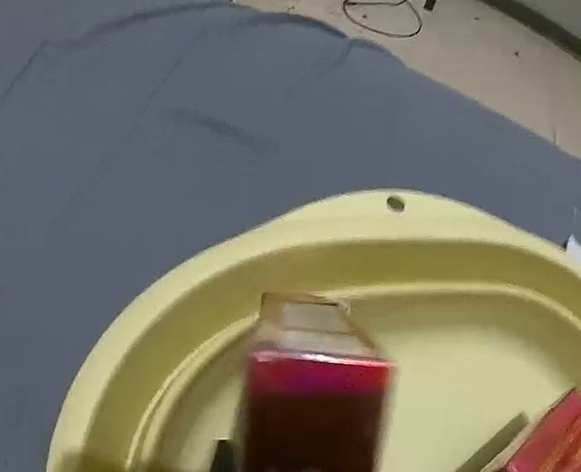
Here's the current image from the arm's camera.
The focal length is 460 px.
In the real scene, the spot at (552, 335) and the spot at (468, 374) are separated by 4 centimetres, point to point.
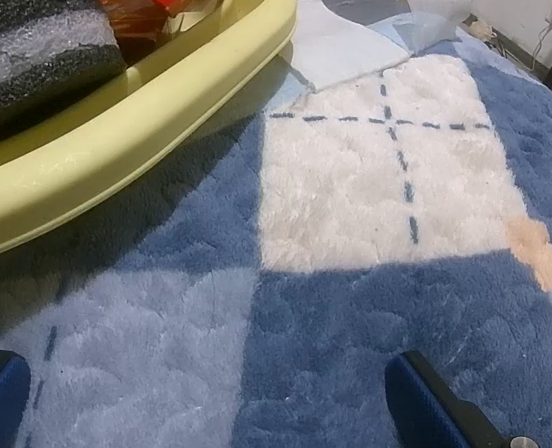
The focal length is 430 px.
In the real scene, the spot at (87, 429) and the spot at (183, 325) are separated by 4 centimetres, point to point.
